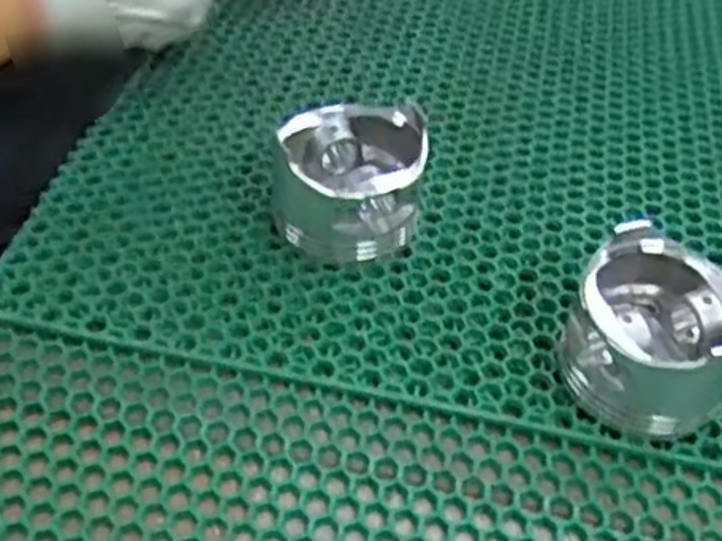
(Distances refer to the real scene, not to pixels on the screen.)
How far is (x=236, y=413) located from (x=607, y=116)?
30.3 centimetres

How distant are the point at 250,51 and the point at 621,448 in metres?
0.336

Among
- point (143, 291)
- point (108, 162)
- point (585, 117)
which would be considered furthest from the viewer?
point (585, 117)

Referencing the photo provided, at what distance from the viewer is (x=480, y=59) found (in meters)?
0.591

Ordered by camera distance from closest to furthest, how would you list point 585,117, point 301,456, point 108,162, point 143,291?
point 301,456
point 143,291
point 108,162
point 585,117

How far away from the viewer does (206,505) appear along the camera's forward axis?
35.9cm

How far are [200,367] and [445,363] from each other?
107mm

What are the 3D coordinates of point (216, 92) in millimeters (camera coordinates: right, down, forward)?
(-85, -105, 546)

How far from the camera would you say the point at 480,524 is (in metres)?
0.361

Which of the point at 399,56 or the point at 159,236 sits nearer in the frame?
the point at 159,236

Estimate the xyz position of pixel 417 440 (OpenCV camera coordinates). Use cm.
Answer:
(2.3, 7.0, 38.4)

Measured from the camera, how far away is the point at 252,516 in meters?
0.357

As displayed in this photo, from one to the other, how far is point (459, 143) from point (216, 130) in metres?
0.137

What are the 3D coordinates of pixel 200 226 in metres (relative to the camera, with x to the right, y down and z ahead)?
(-0.080, -0.022, 0.462)

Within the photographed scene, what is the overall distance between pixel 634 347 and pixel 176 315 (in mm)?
198

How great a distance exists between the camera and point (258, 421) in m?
0.385

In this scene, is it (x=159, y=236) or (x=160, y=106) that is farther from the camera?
(x=160, y=106)

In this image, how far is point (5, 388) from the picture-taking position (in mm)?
388

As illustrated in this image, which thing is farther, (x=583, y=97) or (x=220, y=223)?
(x=583, y=97)

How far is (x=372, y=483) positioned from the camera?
0.370 meters

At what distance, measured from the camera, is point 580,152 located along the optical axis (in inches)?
20.86

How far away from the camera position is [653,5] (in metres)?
0.657

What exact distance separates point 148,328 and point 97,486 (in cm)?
7.9
